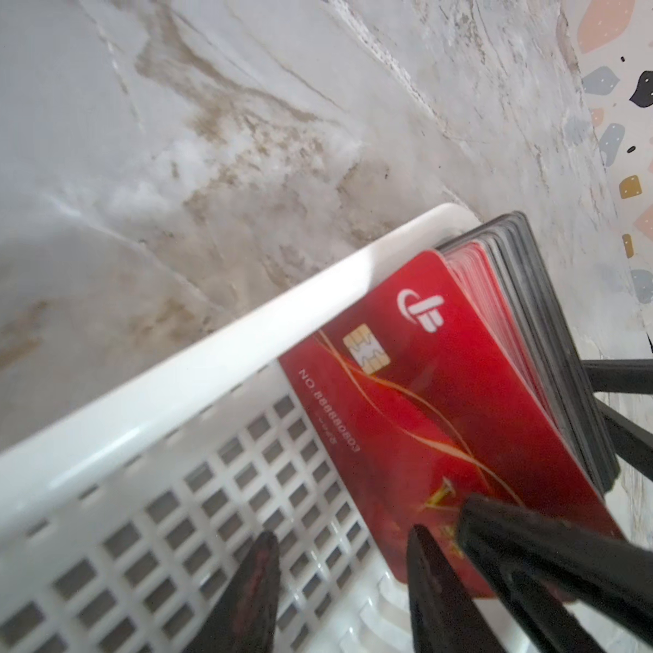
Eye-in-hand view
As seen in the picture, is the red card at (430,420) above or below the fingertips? above
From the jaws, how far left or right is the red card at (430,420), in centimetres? 1.9 centimetres right
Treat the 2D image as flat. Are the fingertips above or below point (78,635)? above
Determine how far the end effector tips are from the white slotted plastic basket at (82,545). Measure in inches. 2.3 inches
